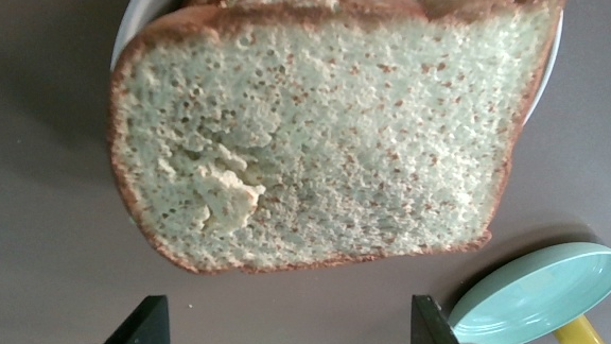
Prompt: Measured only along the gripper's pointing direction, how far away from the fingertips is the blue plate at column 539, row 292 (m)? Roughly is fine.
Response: 0.29

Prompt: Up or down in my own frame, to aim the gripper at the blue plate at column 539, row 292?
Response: down

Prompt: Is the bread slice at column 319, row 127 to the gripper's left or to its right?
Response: right

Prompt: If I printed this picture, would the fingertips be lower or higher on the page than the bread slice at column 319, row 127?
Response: lower

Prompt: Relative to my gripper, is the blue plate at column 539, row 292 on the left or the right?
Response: right

